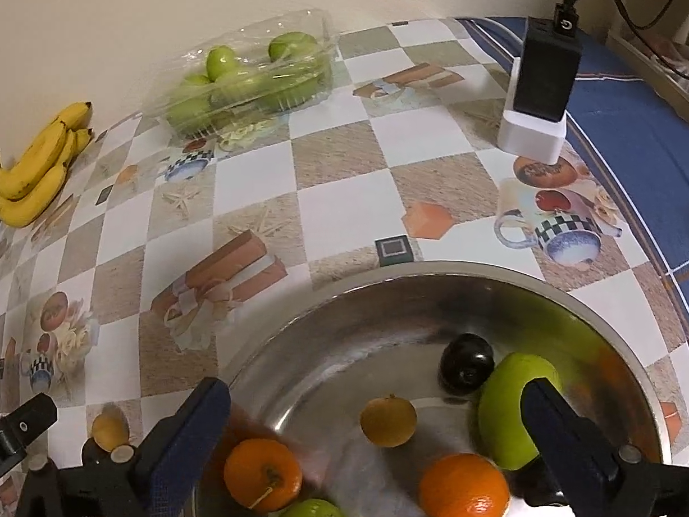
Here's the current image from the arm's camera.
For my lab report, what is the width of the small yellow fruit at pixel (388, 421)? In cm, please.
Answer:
2.5 cm
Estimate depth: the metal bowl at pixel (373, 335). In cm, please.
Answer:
17.2 cm
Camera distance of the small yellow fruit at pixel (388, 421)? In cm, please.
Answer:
13.9 cm
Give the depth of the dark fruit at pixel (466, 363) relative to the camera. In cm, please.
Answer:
14.9 cm
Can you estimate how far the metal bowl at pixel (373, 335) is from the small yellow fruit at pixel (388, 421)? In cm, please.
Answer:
4.7 cm
